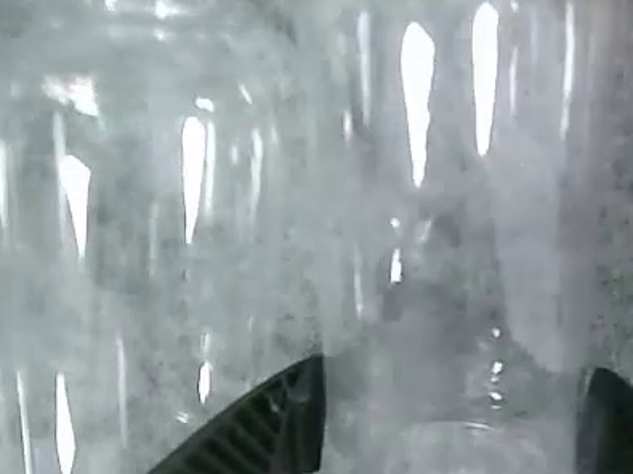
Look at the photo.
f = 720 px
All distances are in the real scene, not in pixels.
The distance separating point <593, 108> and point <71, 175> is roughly 9.4 cm.
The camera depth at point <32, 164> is 13.8 cm.
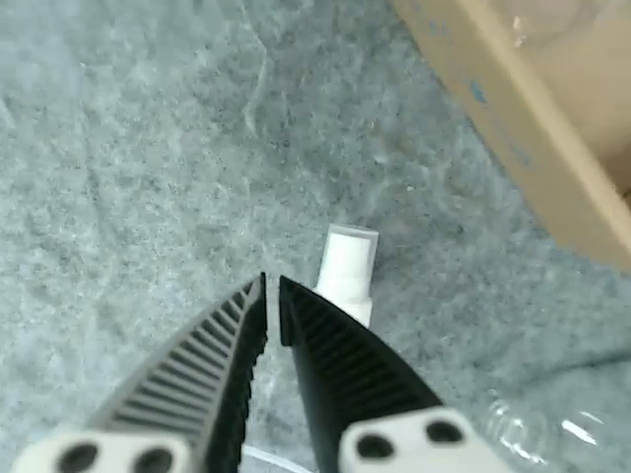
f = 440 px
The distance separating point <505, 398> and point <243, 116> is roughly 14.2 cm.
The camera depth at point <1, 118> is 17.5 cm.
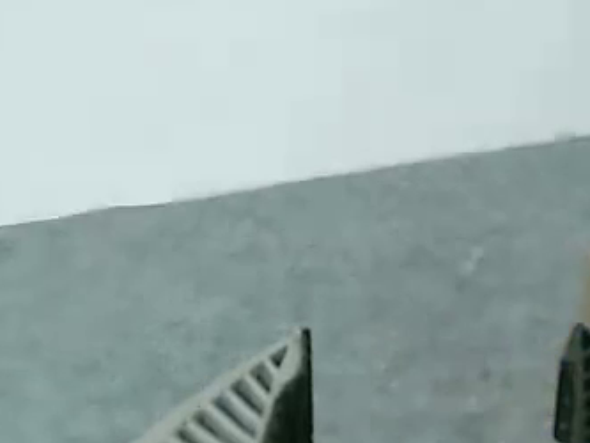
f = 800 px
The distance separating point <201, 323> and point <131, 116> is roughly 15.2 cm.
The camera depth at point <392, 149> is 47.8 cm.
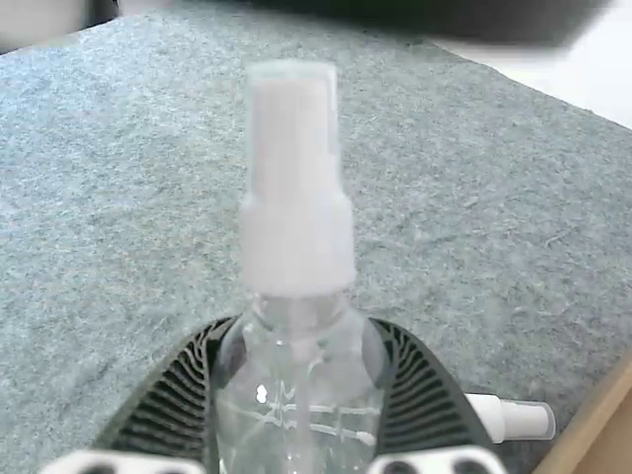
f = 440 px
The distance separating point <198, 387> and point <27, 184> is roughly 33.0 cm.
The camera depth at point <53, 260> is 29.6 cm.
